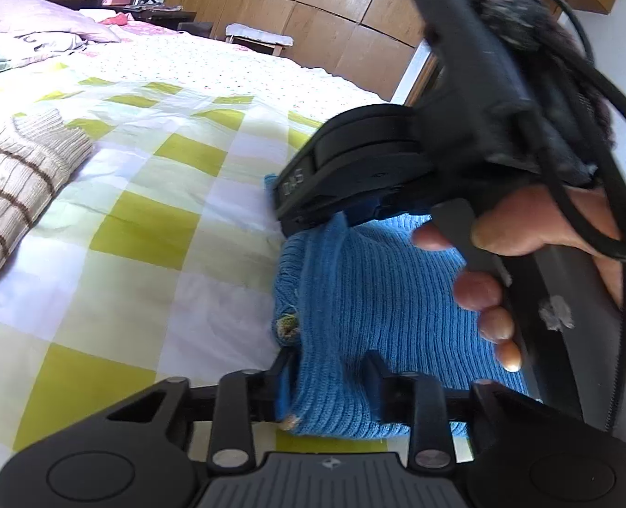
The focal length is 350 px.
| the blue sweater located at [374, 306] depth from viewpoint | 177 millimeters |
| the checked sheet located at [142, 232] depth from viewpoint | 184 millimeters |
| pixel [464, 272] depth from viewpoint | 131 millimeters |
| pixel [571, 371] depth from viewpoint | 88 millimeters |
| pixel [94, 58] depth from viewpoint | 523 millimeters |
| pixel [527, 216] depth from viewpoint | 90 millimeters |
